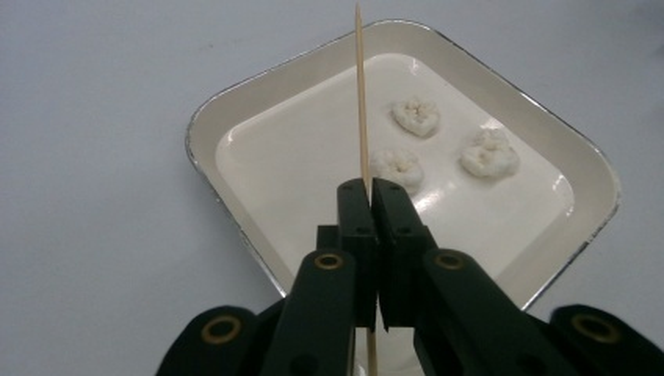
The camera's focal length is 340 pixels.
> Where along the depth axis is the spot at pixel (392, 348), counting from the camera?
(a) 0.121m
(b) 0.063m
(a)
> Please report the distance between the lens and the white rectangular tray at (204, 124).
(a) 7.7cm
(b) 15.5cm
(b)
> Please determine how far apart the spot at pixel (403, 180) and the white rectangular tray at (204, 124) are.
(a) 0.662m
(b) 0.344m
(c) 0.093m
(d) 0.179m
(c)
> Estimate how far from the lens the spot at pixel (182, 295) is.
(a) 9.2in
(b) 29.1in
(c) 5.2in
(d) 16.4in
(c)
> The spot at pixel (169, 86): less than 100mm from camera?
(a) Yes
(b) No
(b)
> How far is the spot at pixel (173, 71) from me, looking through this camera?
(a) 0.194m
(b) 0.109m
(a)
